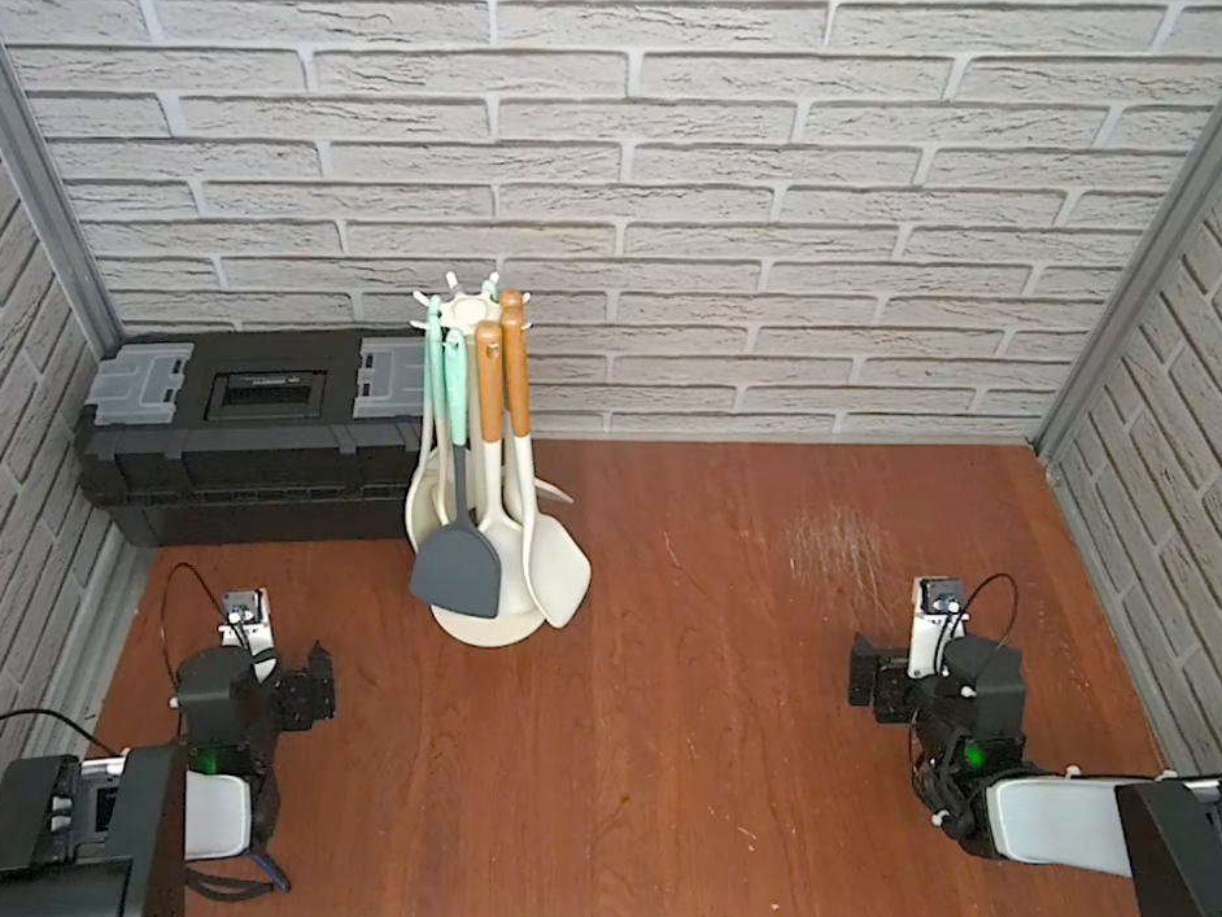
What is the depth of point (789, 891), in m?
0.870
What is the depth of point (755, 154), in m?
0.970
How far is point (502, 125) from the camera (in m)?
0.946
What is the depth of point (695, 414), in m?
1.242
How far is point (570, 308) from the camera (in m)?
1.121
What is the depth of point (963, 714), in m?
0.747
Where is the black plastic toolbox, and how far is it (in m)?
(183, 439), 0.985 m
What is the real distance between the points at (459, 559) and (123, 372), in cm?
46.2
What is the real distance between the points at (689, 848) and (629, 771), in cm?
9.7
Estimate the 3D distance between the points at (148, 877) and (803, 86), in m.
0.876
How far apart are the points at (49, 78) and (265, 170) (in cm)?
20.9
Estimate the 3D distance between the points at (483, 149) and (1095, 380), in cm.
78.9
